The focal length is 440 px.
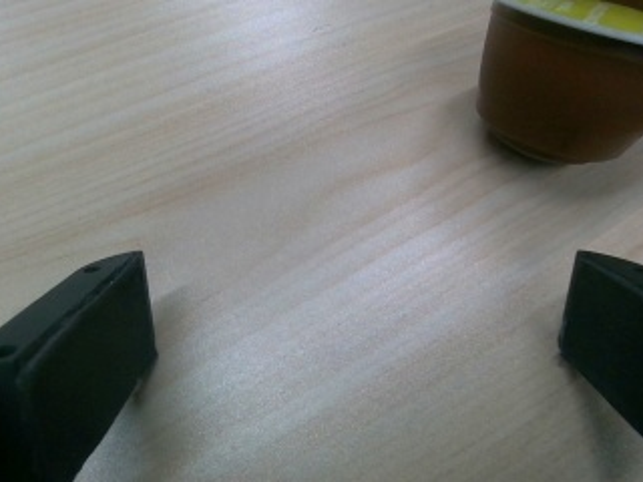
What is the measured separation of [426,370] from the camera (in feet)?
0.326

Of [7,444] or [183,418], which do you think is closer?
[7,444]

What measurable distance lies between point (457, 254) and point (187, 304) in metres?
0.069

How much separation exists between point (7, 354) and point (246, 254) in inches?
2.40

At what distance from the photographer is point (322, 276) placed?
10.9 centimetres

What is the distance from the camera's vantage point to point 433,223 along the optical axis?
11.6 centimetres

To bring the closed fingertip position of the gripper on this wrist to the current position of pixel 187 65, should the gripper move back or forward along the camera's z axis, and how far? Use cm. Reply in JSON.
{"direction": "forward", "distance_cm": 2.8}

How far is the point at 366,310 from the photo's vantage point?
4.15 inches

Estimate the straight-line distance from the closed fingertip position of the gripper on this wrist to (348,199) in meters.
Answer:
0.020

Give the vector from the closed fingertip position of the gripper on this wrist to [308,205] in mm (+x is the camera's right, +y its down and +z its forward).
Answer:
(-11, -17, 5)

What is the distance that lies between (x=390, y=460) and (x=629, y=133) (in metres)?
0.093

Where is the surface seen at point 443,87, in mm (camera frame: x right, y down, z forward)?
(38, -48, 138)

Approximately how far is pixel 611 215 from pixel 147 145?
0.131 m

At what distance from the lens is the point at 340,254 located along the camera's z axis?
11.2 centimetres

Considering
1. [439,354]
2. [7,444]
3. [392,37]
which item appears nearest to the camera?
[7,444]

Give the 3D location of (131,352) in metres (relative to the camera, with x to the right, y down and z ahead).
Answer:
(-0.035, 0.021, 0.079)

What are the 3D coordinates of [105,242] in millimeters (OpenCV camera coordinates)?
(-57, 0, 113)

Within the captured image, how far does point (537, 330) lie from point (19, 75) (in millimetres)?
171

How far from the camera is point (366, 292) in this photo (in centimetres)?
10.7

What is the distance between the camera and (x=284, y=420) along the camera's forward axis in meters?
0.094

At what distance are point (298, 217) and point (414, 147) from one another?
0.041 metres

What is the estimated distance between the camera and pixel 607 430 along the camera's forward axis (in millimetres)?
94

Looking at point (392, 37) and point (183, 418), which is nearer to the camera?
point (183, 418)

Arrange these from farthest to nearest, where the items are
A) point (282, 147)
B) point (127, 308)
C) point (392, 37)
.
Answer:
1. point (392, 37)
2. point (282, 147)
3. point (127, 308)

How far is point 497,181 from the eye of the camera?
122 millimetres

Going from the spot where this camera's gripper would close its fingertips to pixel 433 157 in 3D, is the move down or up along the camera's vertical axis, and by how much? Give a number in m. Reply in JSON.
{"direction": "up", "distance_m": 0.031}

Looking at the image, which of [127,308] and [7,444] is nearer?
[7,444]
